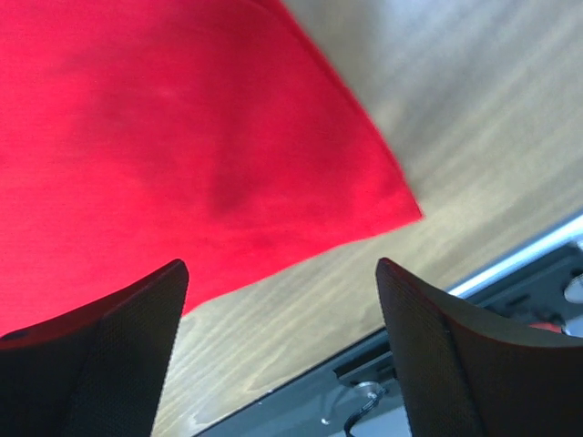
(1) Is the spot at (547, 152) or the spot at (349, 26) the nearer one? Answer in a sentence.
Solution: Pretty sure it's the spot at (349, 26).
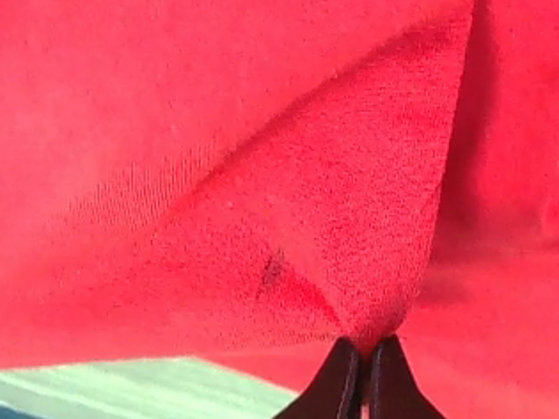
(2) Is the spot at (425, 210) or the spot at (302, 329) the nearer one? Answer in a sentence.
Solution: Pretty sure it's the spot at (425, 210).
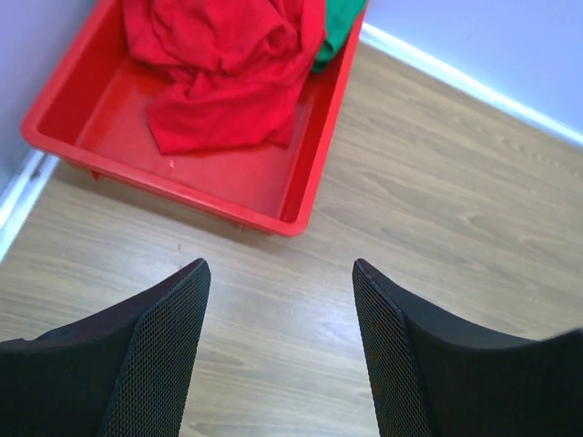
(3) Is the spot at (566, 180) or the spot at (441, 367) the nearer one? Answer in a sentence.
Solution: Pretty sure it's the spot at (441, 367).
